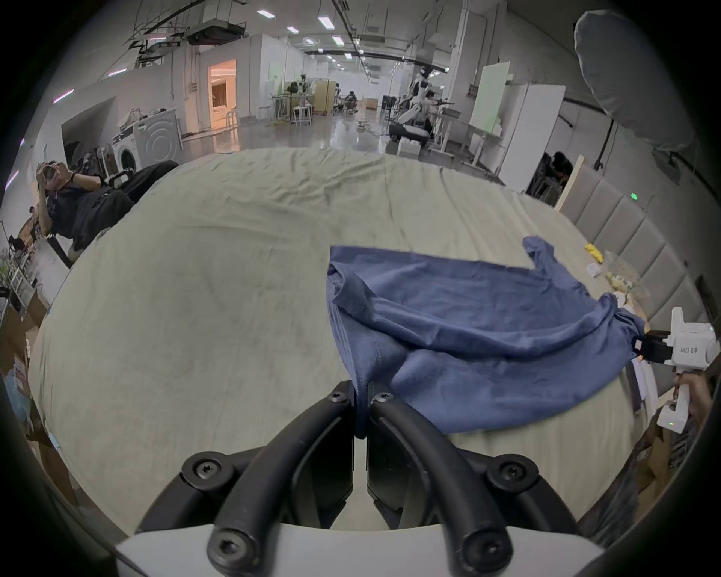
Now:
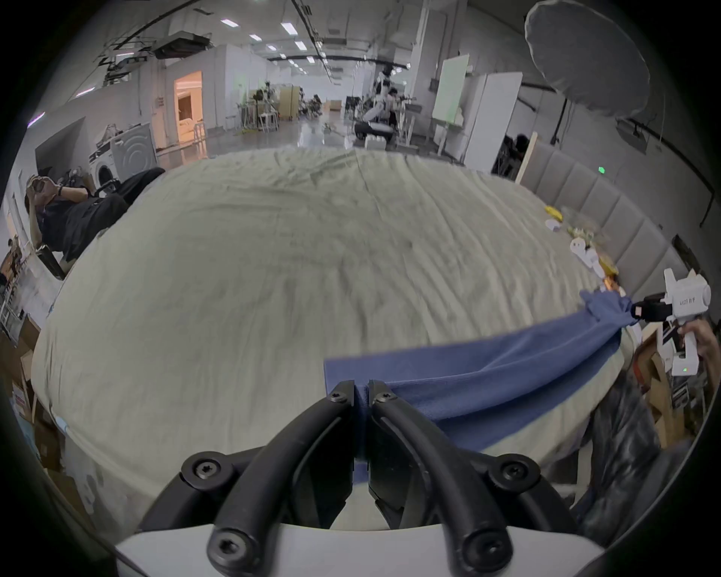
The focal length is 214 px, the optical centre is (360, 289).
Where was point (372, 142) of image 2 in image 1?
[405, 145]
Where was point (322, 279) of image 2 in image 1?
[306, 367]
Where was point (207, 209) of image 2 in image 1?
[198, 228]
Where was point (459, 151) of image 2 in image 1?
[494, 163]
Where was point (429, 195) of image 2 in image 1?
[465, 228]
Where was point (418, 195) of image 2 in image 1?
[452, 228]
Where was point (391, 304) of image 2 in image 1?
hidden
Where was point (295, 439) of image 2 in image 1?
on the gripper
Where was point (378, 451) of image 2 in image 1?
on the gripper
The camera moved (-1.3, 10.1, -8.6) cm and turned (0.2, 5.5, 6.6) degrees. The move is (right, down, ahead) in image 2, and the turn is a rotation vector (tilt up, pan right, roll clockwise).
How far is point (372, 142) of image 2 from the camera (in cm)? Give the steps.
Match in image 1: (405, 145)
Lens distortion: too large to triangulate
Depth by eye ≈ 282.3 cm
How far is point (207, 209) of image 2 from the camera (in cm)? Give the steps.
Match in image 1: (198, 228)
Lens distortion: too large to triangulate
Depth by eye ≈ 38.6 cm
